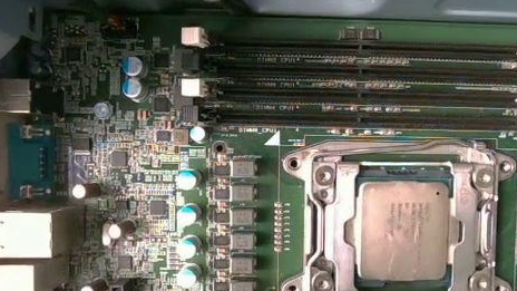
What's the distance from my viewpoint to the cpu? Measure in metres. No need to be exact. about 0.19 m
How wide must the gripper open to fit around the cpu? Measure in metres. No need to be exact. about 0.04 m
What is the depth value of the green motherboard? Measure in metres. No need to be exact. about 0.19 m
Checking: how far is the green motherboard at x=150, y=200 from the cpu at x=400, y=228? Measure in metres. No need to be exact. about 0.11 m
